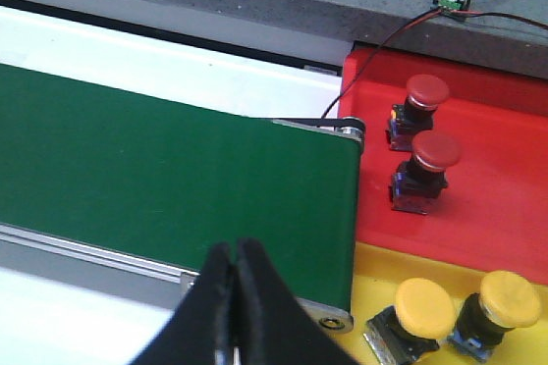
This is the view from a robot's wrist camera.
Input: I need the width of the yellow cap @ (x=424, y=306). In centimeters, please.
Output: 3.6 centimeters
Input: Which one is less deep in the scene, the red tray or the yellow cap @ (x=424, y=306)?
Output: the yellow cap
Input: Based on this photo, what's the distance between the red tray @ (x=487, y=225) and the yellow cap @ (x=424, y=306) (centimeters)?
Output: 17.3 centimeters
